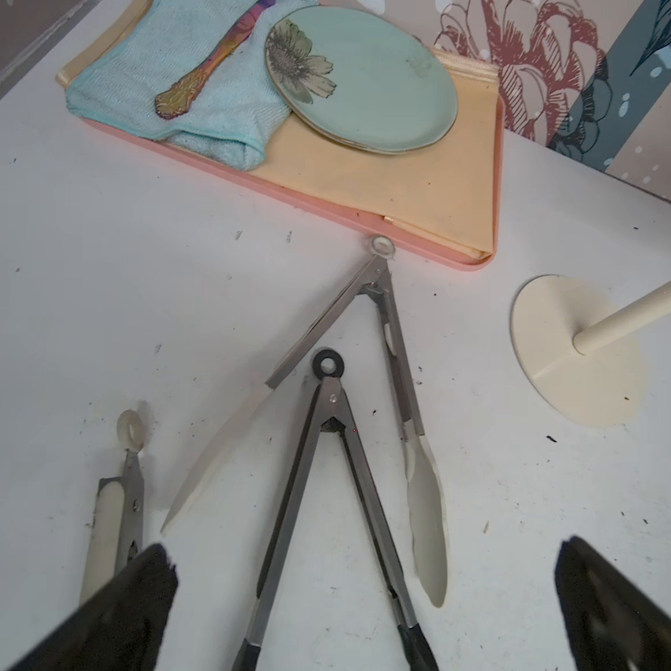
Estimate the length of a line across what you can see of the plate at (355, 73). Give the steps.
Physical span ≈ 19.6 cm
Edge pixels: (271, 29), (446, 132)
Span in pixels = sqrt((446 - 271)^2 + (132 - 29)^2) = 203 px
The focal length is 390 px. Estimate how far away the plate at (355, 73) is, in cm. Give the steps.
Distance from the camera = focal length * physical span / span in pixels = 390 * 19.6 / 203 = 37.7 cm
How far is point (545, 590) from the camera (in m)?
0.266
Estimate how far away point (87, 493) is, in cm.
21.7
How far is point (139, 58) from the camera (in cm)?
33.7
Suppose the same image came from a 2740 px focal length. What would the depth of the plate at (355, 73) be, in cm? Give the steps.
Distance from the camera = focal length * physical span / span in pixels = 2740 * 19.6 / 203 = 264.6 cm
